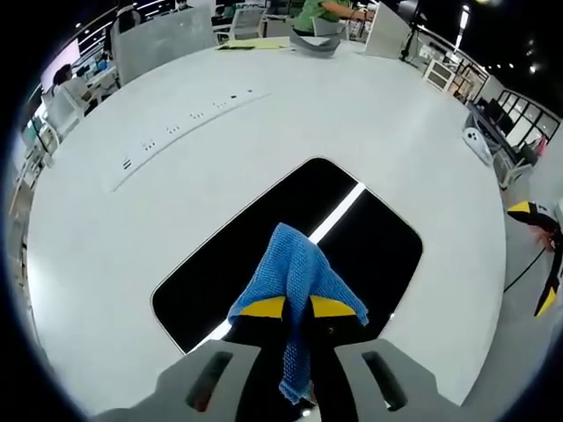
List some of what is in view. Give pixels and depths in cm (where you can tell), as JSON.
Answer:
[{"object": "mirror", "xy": [352, 230]}, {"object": "blue cloth", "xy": [298, 280], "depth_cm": 11.2}]

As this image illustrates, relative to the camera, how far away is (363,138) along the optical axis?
0.239 m

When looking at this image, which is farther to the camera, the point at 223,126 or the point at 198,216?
the point at 223,126

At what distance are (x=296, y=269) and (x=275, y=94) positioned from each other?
0.290 metres

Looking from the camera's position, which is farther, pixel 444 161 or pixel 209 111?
pixel 444 161

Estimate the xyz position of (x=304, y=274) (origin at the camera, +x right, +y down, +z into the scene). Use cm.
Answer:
(0.9, 3.8, 11.4)

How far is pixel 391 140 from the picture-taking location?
0.817 feet

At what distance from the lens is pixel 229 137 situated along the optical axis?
0.682 feet

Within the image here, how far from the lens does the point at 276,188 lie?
6.99 inches

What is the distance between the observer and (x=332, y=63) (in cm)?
42.0

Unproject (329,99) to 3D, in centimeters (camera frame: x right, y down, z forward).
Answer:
(6.8, -20.6, 28.2)

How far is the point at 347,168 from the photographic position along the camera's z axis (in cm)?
20.7

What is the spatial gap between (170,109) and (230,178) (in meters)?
0.223

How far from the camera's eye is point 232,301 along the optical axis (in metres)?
0.127

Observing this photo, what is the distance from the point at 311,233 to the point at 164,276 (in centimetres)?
13.7

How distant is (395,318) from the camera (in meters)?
0.137

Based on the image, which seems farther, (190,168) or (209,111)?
(209,111)

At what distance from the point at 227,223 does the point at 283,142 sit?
0.393ft
